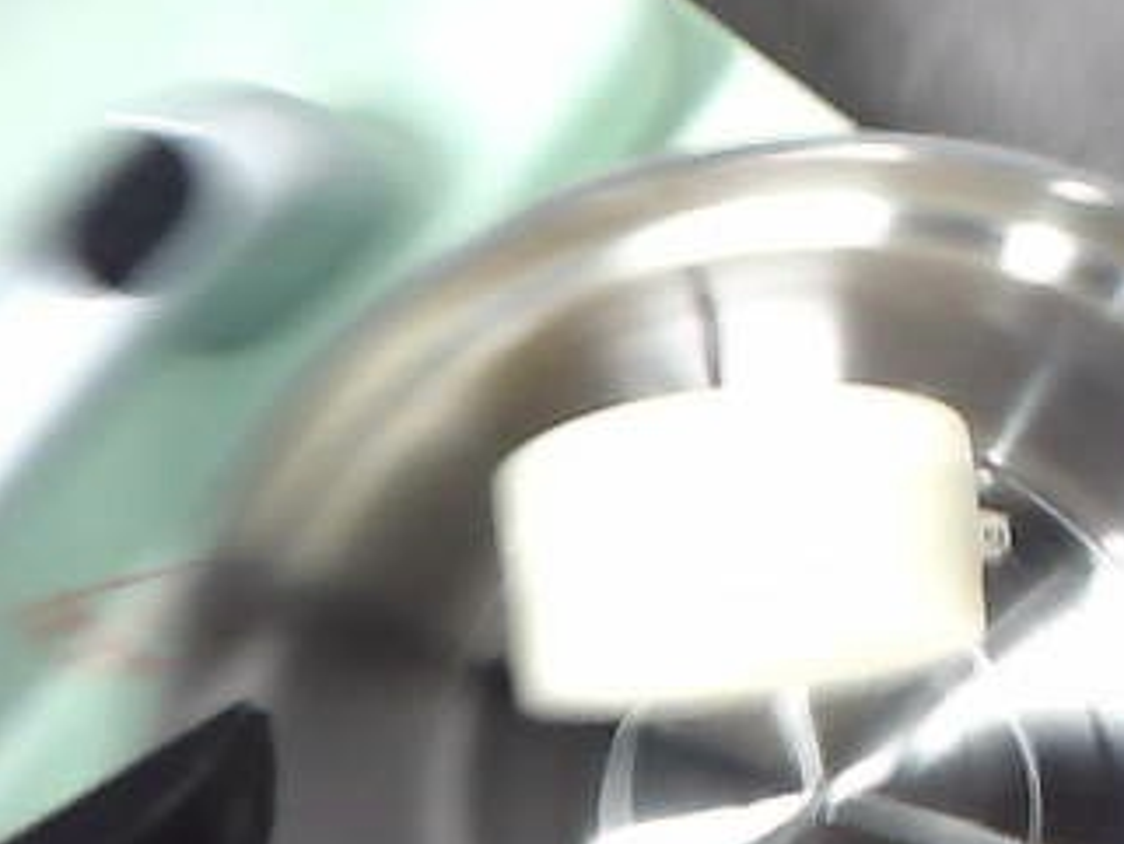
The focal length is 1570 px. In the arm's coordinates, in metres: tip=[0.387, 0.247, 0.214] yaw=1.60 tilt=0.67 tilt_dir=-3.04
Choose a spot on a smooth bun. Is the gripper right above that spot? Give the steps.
Smooth bun: at (730, 541)
Going straight down, the gripper lands at: (791, 800)
Offset right in the image ≈ -0.006 m
Offset up in the image ≈ 0.027 m
Image right, in the arm's axes = (cos(yaw), sin(yaw)) = (cos(1.60), sin(1.60)) = (-0.029, 1.000)
Image up, in the arm's axes = (-sin(yaw), cos(yaw)) = (-1.000, -0.029)
Move = offset right × image right + offset up × image up = -0.006 × (-0.029, 1.000) + 0.027 × (-1.000, -0.029) = (-0.027, -0.007) m
Target = tip + move = (0.387, 0.247) + (-0.027, -0.007) = (0.360, 0.240) m
Distance to move = √((-0.027)² + (-0.007)²) = 0.028 m
Lined up (within 0.02 m)? 0.028 ≥ 0.02, so no
